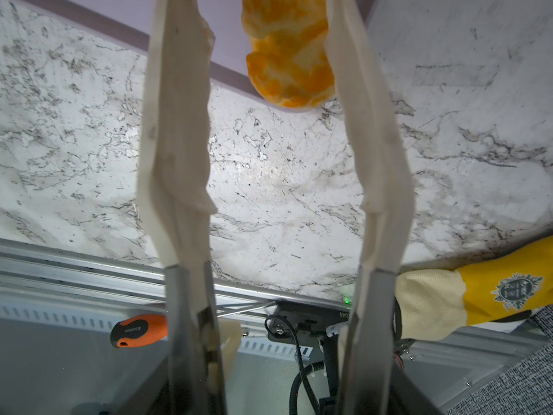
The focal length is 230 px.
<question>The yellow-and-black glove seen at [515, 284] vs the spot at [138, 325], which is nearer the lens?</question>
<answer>The yellow-and-black glove seen at [515, 284].</answer>
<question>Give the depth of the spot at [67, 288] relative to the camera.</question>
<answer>Around 27.8 centimetres.</answer>
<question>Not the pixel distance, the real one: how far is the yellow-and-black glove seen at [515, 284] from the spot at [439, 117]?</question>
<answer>Around 18.5 centimetres.</answer>
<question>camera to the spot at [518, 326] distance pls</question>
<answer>Around 34.6 centimetres.</answer>
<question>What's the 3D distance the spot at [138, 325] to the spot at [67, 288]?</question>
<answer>Around 9.3 centimetres.</answer>
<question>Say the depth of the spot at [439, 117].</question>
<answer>Around 17.3 centimetres.</answer>
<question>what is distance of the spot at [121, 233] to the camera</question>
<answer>Around 23.4 centimetres.</answer>
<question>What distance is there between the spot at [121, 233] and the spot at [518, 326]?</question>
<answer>Around 54.5 centimetres.</answer>
